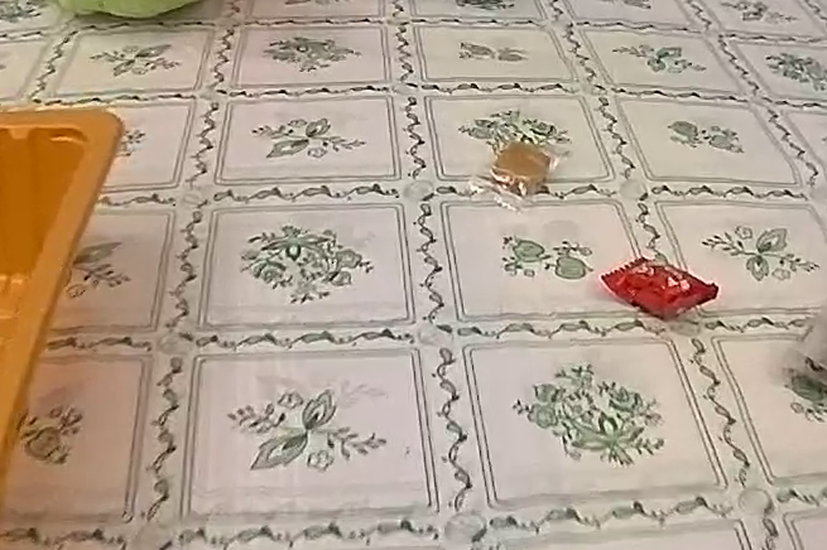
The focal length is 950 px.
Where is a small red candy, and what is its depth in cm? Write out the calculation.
Pixel: (655, 286)
Endpoints: (613, 269), (701, 305)
Size in the image = √((701 - 613)² + (305 - 269)²) = 95 px
Actual size ≈ 3.9 cm
Distance = focal length · actual size / size in the image = 950 · 3.9 / 95 = 39.0 cm
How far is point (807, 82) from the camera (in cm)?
55.9
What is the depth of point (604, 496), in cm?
32.0
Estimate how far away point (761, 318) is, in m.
0.395
